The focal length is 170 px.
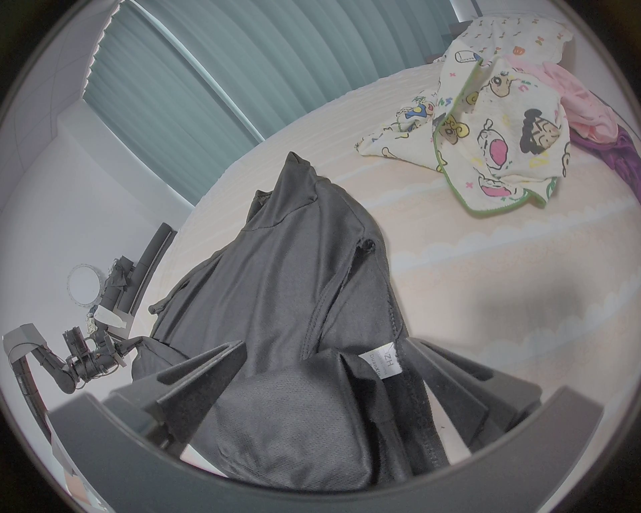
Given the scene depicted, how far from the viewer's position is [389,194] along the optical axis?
6.78 inches

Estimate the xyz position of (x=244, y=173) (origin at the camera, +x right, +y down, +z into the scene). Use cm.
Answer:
(-32.2, -35.5, 66.6)

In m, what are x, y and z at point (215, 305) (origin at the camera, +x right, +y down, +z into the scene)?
(-0.154, 0.071, 0.227)

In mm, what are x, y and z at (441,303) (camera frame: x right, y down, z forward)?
(80, 31, 98)

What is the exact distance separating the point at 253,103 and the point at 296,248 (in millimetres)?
1585

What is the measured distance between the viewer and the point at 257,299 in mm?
179

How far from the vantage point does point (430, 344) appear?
2.86 inches

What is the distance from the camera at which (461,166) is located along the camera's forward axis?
4.59 inches

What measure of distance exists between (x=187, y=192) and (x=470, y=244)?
2.82 meters

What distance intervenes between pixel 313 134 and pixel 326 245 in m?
0.48

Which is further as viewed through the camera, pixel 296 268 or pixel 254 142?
pixel 254 142

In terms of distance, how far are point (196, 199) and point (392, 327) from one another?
280.5 cm

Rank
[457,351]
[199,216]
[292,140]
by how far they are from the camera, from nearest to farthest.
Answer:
[457,351] < [292,140] < [199,216]

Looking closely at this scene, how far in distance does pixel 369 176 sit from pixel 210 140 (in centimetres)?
192.3

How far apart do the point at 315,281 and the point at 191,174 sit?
2.42m

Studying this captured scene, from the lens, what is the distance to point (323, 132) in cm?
43.1

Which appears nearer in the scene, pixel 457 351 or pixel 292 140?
pixel 457 351

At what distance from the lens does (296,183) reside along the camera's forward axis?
0.809 feet

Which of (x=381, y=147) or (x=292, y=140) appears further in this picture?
(x=292, y=140)

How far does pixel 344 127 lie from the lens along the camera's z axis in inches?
14.74

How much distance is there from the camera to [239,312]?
190mm

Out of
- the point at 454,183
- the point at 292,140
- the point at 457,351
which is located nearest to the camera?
the point at 457,351

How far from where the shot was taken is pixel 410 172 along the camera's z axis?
0.567 ft
